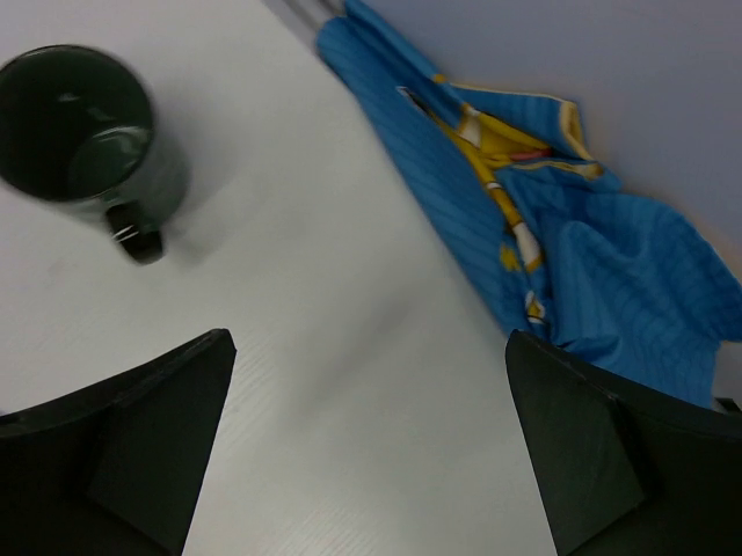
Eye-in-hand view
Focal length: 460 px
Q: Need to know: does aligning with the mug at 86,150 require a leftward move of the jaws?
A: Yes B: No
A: A
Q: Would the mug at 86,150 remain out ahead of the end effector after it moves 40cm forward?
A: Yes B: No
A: B
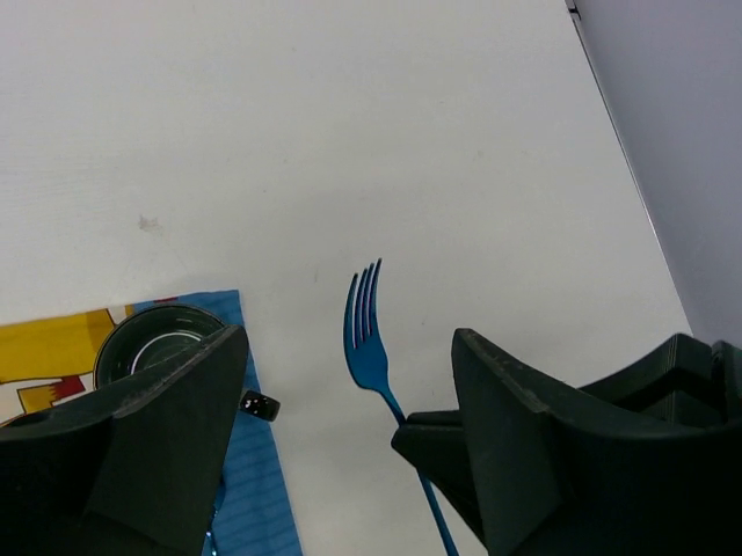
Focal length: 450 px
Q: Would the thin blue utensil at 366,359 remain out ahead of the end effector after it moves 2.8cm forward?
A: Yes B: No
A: B
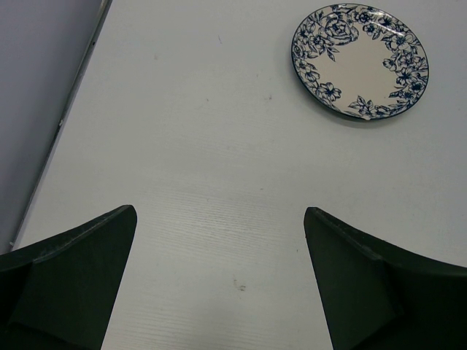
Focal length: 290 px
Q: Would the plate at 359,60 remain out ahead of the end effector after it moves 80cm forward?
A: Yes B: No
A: B
